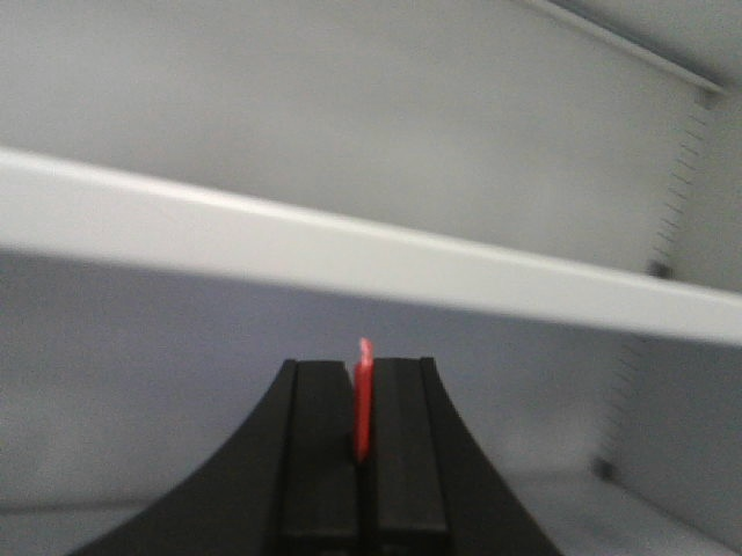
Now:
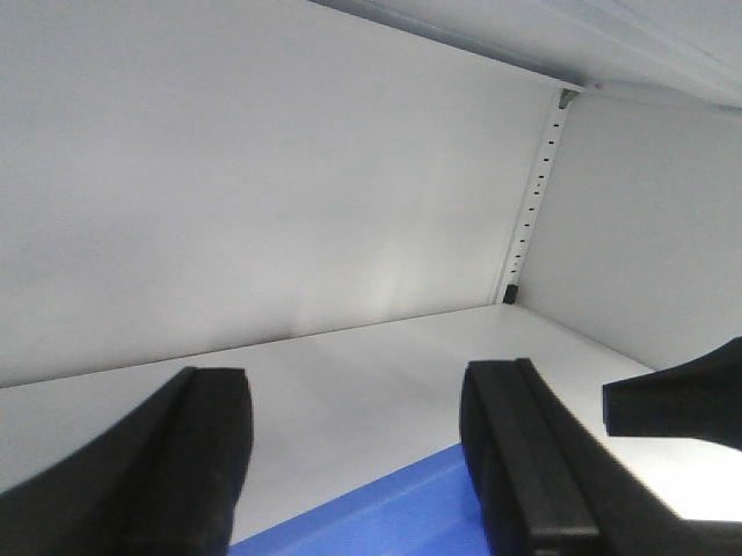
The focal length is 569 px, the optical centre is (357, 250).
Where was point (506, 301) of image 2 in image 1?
[602, 476]
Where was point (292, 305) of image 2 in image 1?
hidden
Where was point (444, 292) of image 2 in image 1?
[541, 459]
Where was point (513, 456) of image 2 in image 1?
on the gripper
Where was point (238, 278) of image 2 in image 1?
hidden
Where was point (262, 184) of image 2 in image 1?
hidden
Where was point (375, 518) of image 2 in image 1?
out of view
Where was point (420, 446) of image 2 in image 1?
out of view
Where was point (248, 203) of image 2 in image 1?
hidden
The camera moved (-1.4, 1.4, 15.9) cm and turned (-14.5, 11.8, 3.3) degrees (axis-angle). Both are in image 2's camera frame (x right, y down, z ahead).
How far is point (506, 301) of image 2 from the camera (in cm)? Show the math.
In image 1: (602, 476)
Lens distortion: small
Without the rotation = (602, 476) rotated by (14.5, -11.8, -3.3) degrees = (469, 303)
Parallax in x = 469 - 506 = -37 px
Pixels from centre = 469 - 357 = 112 px
Depth = (focal length * move right - pixels from centre * move ahead) / parallax = (569 * (-1.4) - 112 * 15.9) / (-37) = (-796.6 - 1780.8) / (-37) = -2577.4 / (-37) = 69.7 cm
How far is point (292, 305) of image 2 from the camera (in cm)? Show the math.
In image 1: hidden, so can't triangulate
Depth by eye ≈ 47.7 cm
